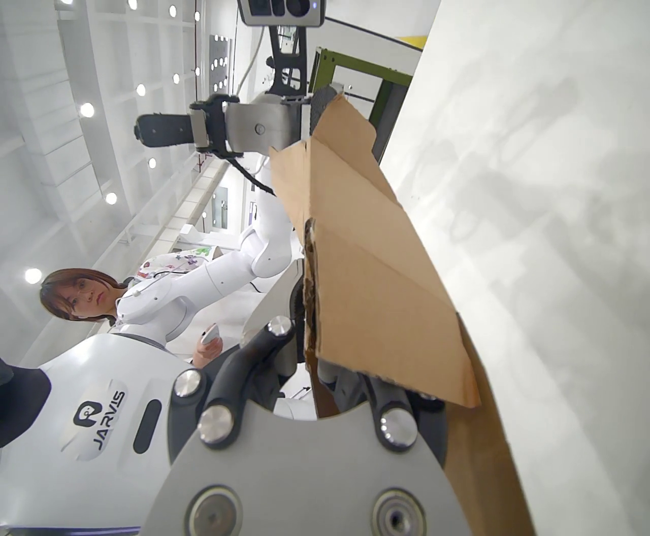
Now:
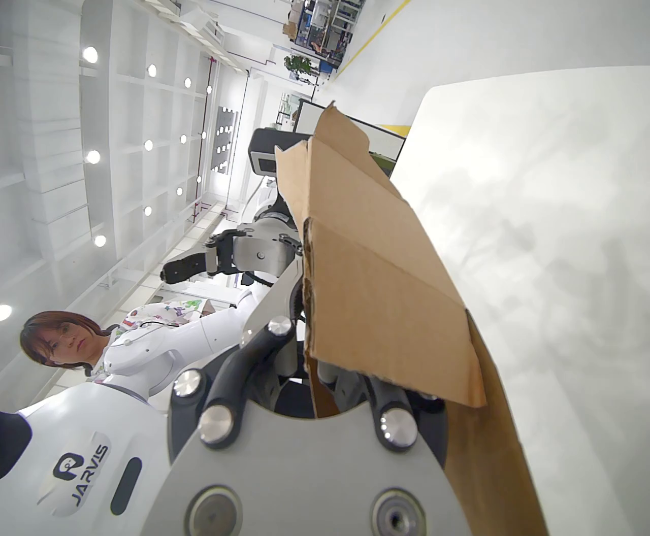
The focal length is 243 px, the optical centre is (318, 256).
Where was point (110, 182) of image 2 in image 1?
[110, 136]
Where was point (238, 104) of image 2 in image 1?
[231, 30]
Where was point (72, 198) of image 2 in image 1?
[75, 157]
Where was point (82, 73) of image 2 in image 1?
[60, 17]
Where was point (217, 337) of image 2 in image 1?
[223, 280]
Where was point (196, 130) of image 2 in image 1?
[188, 66]
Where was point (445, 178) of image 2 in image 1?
[474, 84]
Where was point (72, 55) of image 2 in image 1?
[47, 0]
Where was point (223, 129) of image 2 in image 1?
[218, 62]
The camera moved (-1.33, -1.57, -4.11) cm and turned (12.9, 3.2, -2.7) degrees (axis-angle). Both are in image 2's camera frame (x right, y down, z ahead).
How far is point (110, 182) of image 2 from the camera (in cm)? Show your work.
In image 1: (110, 136)
Lens distortion: too large to triangulate
Estimated depth: about 447.0 cm
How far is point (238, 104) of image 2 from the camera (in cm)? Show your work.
In image 1: (231, 30)
Lens distortion: too large to triangulate
Estimated depth: about 625.5 cm
